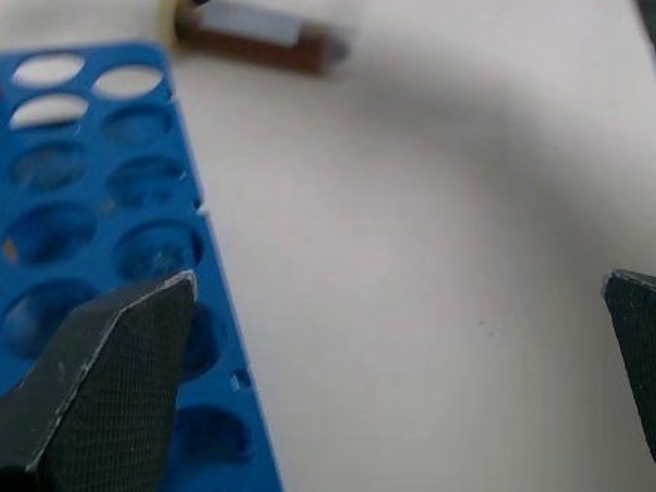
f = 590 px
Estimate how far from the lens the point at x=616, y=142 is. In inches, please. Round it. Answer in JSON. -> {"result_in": 12}
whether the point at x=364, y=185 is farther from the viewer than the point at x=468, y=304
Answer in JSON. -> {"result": true}
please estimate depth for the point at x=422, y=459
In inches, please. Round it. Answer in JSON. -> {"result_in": 7}
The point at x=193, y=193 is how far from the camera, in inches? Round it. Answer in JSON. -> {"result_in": 8}
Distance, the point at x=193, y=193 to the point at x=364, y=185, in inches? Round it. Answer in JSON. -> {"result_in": 4}
